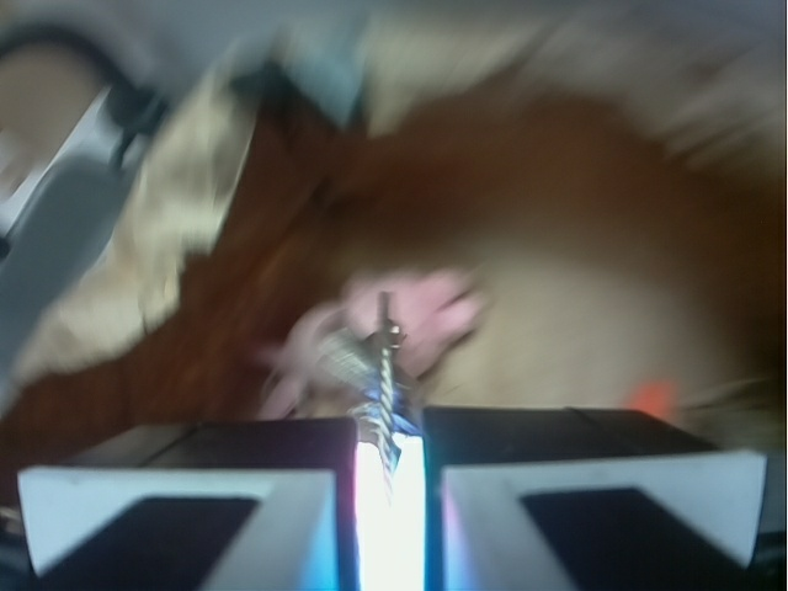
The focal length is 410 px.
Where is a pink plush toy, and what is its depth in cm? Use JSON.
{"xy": [436, 308], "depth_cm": 16.5}
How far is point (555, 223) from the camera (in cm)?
18.1
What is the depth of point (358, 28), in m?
0.100
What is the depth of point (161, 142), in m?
0.099
